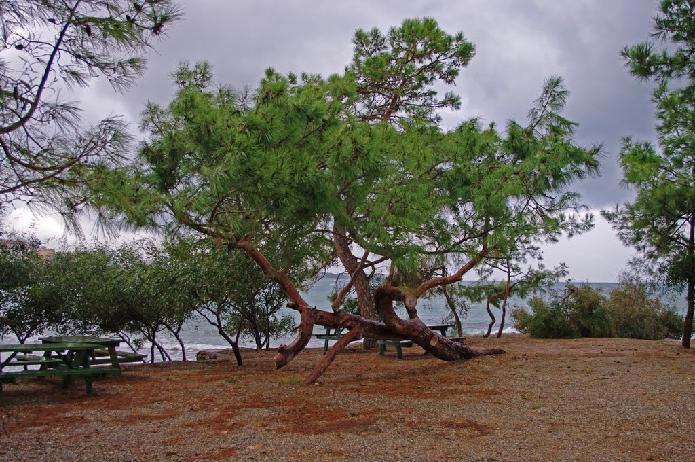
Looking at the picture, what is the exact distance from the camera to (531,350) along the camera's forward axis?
34.6ft

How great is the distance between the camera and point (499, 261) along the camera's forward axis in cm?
1366

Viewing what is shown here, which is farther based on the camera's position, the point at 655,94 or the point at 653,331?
the point at 653,331

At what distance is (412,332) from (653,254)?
636cm

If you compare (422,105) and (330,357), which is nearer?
(330,357)

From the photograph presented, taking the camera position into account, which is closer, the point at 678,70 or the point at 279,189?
the point at 279,189

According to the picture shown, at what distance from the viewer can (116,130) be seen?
136 inches

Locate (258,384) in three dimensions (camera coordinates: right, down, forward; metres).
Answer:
(-1.23, 2.13, 7.20)

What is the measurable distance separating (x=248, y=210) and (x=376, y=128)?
1.95 metres

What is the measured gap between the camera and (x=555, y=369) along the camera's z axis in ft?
24.9

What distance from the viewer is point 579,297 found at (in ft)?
49.9

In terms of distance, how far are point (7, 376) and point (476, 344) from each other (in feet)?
33.3

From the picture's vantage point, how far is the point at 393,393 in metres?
6.32

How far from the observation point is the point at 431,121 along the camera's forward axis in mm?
10586

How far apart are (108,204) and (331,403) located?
332 cm

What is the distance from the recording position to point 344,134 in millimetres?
5902

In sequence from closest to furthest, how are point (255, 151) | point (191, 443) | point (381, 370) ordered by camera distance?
point (191, 443), point (255, 151), point (381, 370)

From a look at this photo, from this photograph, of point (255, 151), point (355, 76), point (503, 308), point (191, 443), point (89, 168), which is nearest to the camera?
point (89, 168)

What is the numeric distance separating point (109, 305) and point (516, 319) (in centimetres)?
1356

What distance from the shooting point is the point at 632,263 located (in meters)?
12.2

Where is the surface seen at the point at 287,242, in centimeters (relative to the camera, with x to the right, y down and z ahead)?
(-81, 15, 698)

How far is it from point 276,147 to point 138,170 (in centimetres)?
181

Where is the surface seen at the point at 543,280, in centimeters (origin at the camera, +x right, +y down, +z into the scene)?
(584, 149, 1545)
